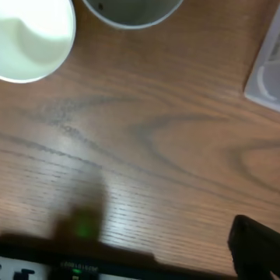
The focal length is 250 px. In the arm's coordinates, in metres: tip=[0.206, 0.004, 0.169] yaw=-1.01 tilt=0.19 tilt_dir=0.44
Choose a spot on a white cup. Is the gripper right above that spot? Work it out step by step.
White cup: pixel (18, 36)
Where the gripper would land: (98, 125)
Gap right in the picture ≈ -0.076 m
Gap up in the picture ≈ 0.088 m
Picture right, in the arm's axes = (cos(yaw), sin(yaw)) = (cos(-1.01), sin(-1.01)) = (0.532, -0.847)
Picture up, in the arm's axes = (-sin(yaw), cos(yaw)) = (0.847, 0.532)
Move = gap right × picture right + gap up × picture up = -0.076 × (0.532, -0.847) + 0.088 × (0.847, 0.532) = (0.034, 0.111) m
New position = tip + move = (0.206, 0.004) + (0.034, 0.111) = (0.240, 0.115) m
Distance to move = √(0.034² + 0.111²) = 0.116 m
Lined up (within 0.02 m)? 0.116 ≥ 0.02, so no
